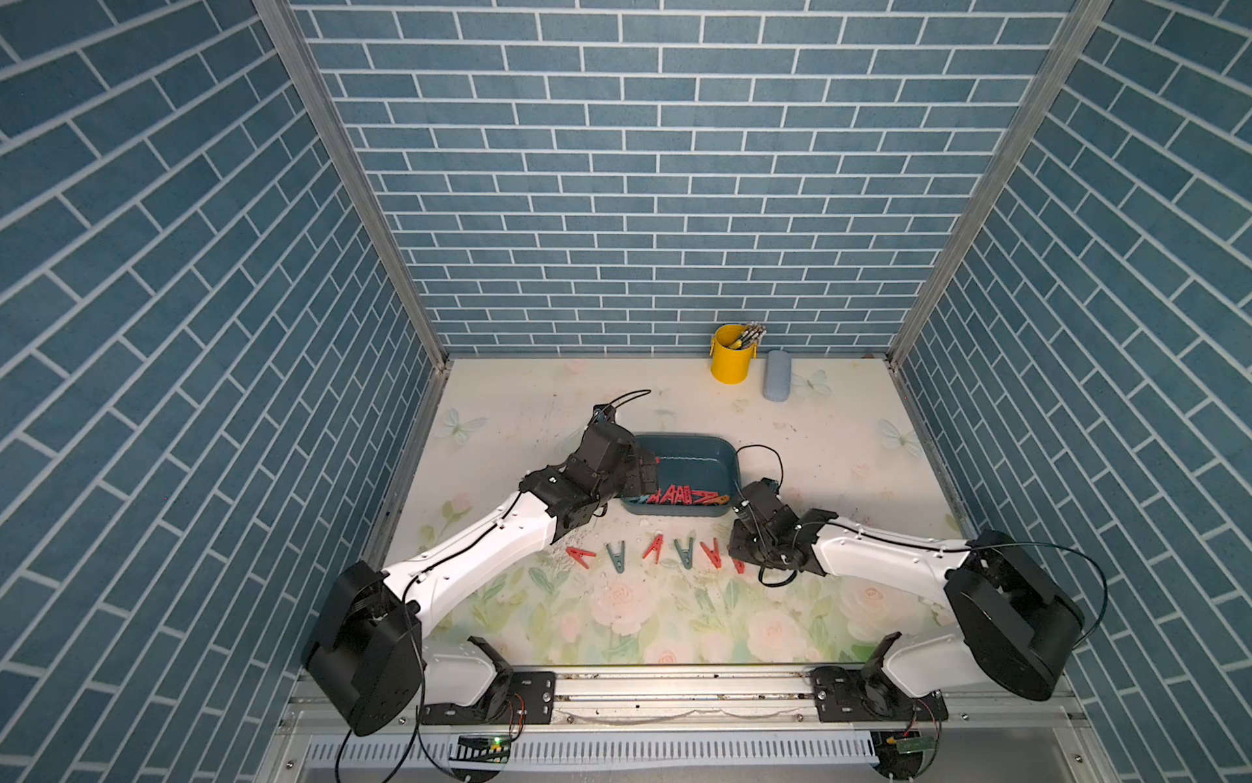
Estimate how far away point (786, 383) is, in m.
1.151
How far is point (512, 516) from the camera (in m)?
0.536
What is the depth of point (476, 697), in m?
0.624
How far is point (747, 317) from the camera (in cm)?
116.9
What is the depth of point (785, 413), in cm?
113.1
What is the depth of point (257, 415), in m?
0.687
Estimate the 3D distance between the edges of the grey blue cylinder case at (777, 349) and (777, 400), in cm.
15.0
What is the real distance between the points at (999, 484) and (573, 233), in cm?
97.5
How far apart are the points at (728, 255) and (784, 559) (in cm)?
66.0
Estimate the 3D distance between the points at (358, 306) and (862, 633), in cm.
109.7
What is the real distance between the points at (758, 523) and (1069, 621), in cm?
34.3
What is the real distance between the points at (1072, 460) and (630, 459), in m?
0.694
